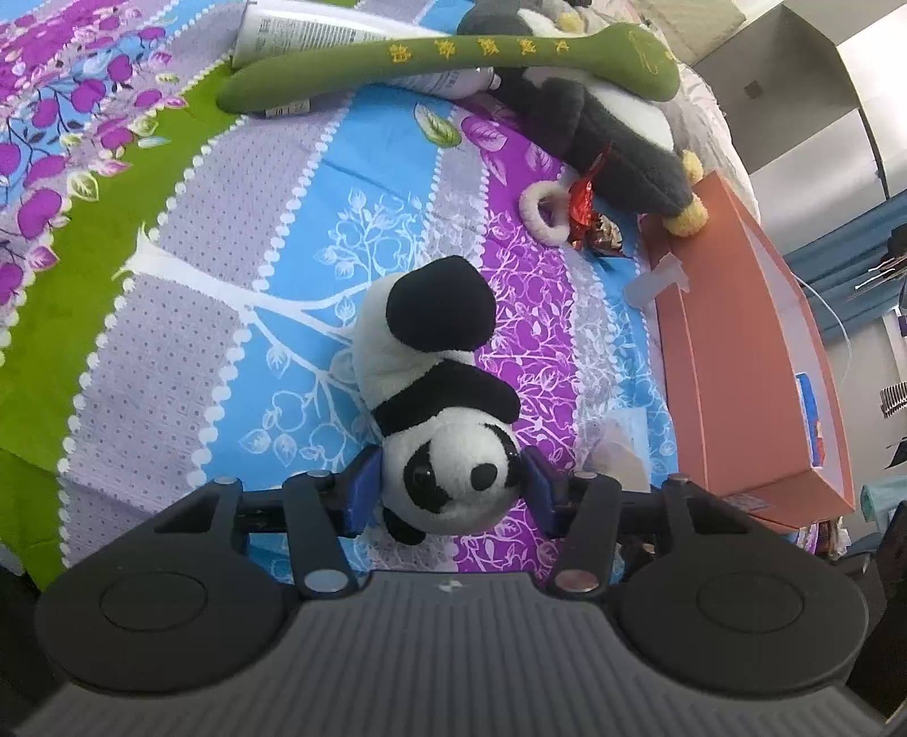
**in the image, relative to the long green plush at x=624, y=55, is the small panda plush at x=442, y=413 left or right?**
left

**Relative position in the image: is the small panda plush at x=442, y=413 right or left of the orange box at x=738, y=339?**
left

**Would a finger opening of 10 cm be too small for the small panda plush at x=442, y=413?**
no

**The long green plush at x=624, y=55 is the goal; which way does the small panda plush at x=442, y=413 move relative to the camera: farther or closer?**
farther

